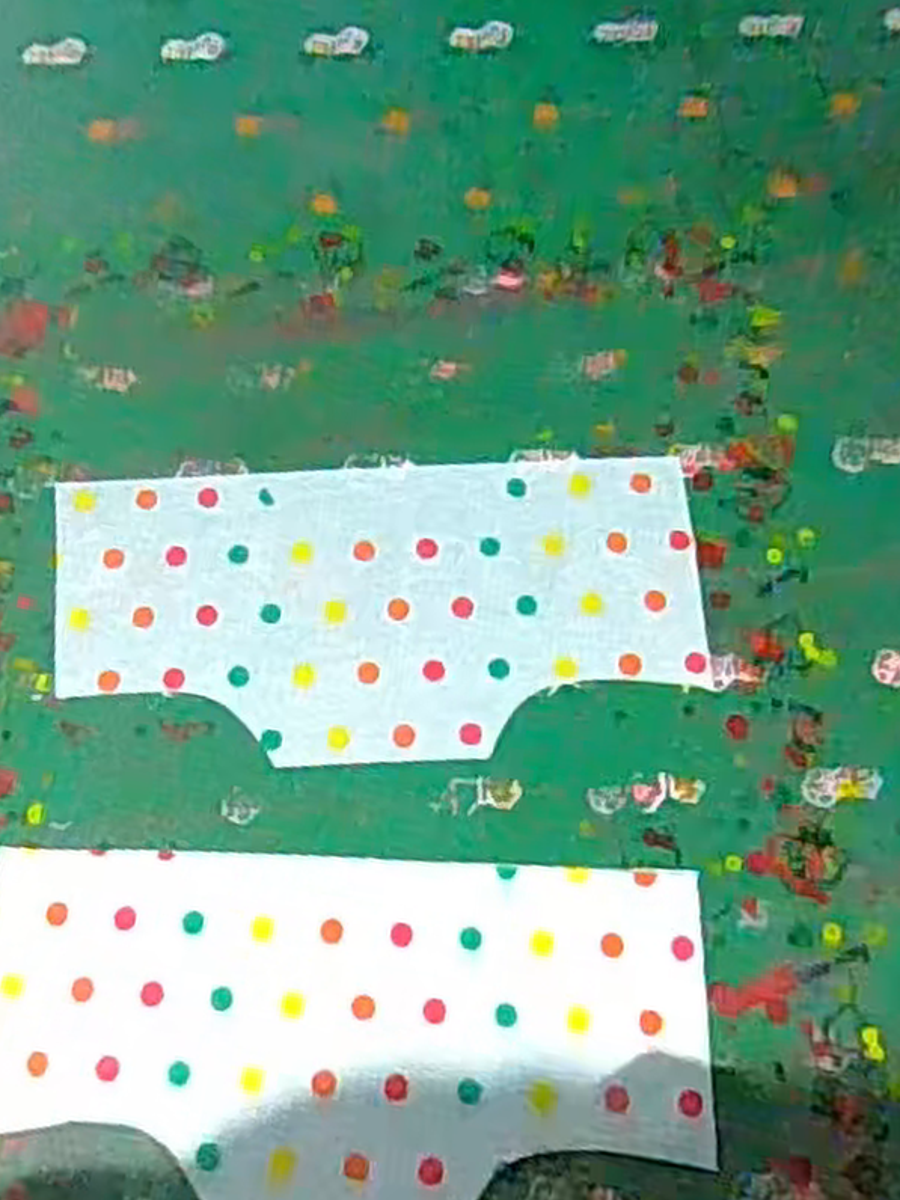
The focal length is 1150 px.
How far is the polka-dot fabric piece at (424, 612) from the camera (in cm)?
50.7
